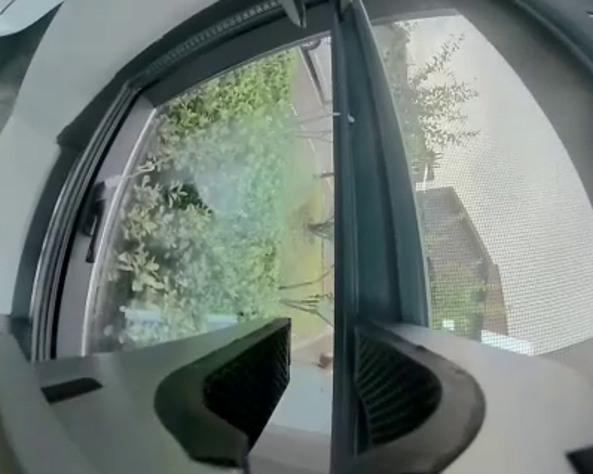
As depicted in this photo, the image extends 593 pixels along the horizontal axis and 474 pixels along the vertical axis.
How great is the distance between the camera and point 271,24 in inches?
12.20

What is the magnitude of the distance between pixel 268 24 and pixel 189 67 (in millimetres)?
205

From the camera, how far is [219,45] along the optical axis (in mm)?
350

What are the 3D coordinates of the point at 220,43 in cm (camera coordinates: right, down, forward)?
(-16.3, -37.7, 34.7)

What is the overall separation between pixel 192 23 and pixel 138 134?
0.312m

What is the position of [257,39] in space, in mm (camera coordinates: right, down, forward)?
(-85, -377, 338)

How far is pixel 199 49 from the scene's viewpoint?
0.359 meters

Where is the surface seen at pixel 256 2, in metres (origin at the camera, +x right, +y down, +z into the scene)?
(-0.087, -0.421, 0.282)

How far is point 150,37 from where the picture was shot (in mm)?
354

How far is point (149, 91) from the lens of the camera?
452 millimetres

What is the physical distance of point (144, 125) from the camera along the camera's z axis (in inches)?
19.95

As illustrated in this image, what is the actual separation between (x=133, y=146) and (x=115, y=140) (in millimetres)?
60

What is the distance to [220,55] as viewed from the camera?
37.1cm

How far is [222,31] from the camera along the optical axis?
0.327 metres

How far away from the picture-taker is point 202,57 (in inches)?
14.72

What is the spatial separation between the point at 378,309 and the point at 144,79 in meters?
0.673
